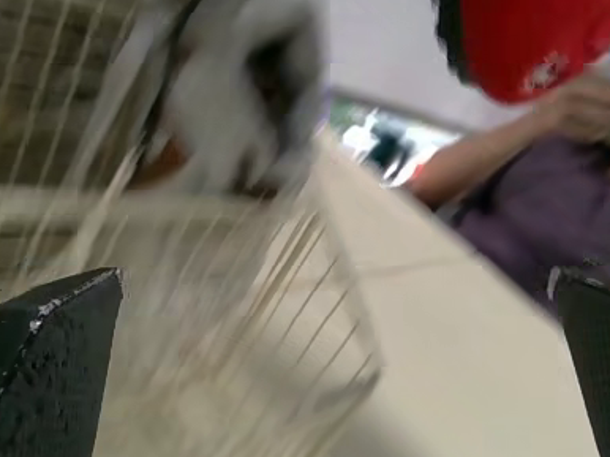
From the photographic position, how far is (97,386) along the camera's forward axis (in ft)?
0.293

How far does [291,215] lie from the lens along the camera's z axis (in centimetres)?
24.4

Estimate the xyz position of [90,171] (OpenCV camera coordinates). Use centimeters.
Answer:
(-7.4, -1.9, 21.4)

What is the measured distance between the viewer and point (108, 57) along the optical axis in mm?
213

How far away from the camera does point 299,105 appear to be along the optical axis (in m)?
0.219

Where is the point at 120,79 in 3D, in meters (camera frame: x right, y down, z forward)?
(-0.061, -0.049, 0.205)

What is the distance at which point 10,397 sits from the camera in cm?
6.2

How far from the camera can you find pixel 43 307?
0.073 m

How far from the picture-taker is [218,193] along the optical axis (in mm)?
210

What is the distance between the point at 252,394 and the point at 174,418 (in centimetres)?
5.3

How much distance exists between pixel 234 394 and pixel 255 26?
7.72 inches

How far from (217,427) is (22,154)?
158 millimetres

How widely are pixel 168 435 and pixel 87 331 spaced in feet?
0.702

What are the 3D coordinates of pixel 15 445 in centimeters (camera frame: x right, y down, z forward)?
(-3.0, 2.2, 6.2)

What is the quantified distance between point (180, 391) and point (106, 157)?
141 mm

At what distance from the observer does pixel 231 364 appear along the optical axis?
34.2cm

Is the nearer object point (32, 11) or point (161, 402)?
point (32, 11)

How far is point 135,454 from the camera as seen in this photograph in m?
0.264

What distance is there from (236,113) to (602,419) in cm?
14.5
